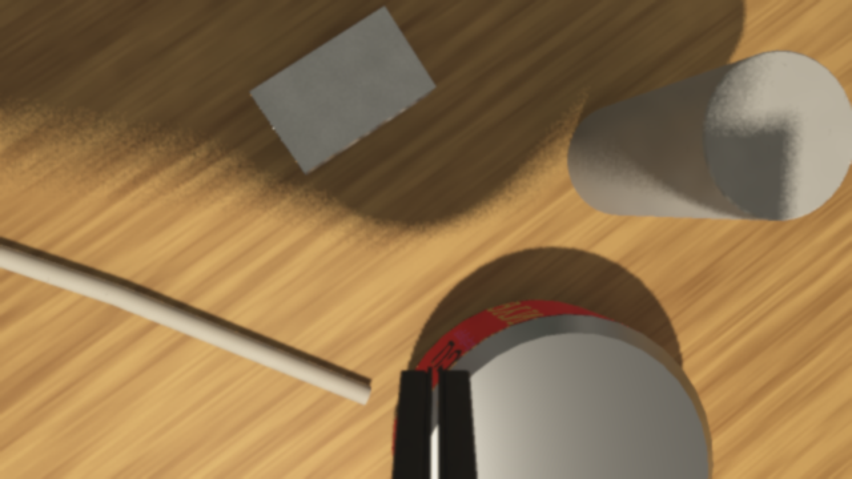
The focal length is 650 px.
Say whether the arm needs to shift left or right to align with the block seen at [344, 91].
left
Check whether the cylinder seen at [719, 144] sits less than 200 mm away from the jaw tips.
yes
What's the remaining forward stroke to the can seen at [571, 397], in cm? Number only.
5
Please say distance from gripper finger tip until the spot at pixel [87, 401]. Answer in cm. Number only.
12
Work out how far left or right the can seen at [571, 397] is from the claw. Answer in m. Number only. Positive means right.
0.03
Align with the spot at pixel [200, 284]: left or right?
left
